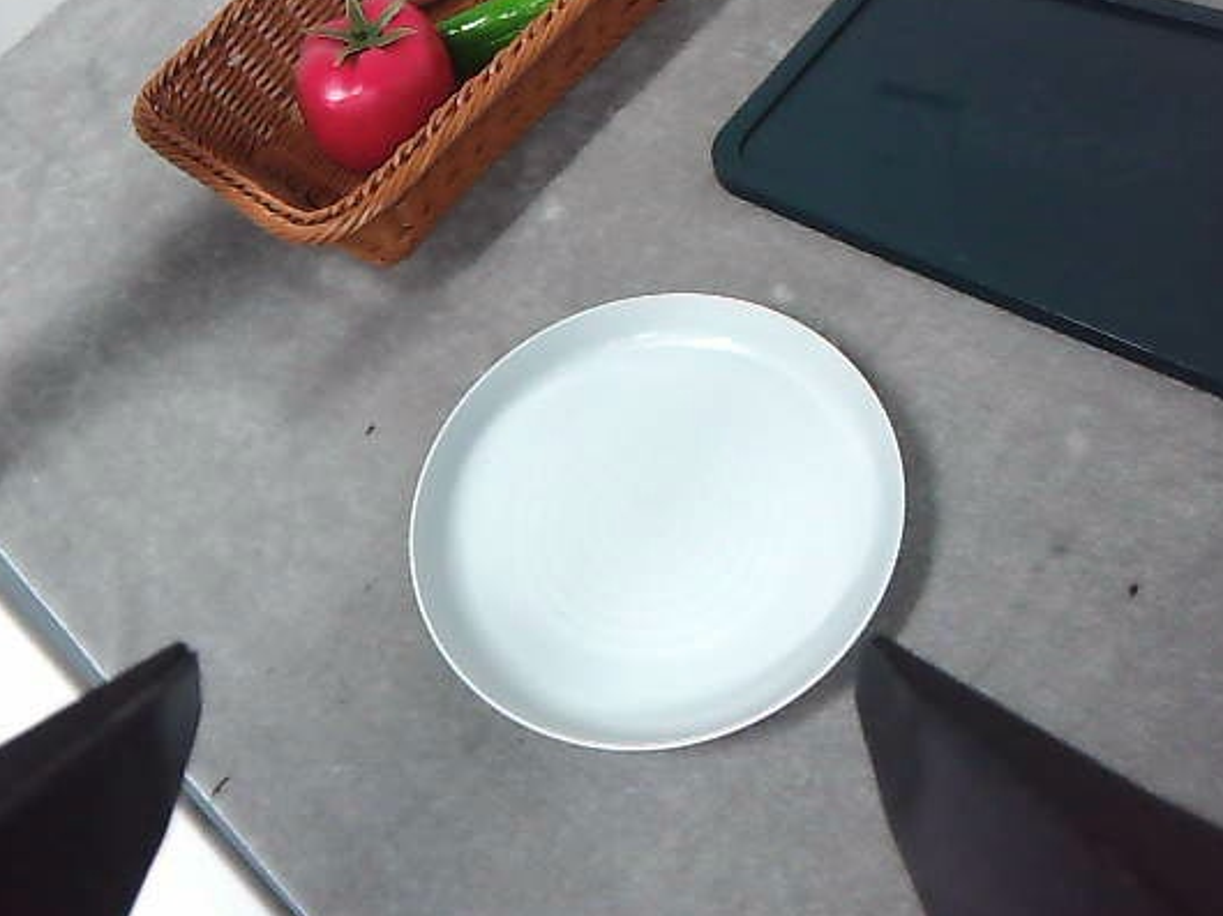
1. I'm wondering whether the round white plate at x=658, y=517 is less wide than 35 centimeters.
yes
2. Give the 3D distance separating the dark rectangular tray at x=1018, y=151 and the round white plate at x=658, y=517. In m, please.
0.212 meters
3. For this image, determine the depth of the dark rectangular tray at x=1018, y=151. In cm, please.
42.6 centimeters
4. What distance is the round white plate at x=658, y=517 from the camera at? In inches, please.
15.6 inches
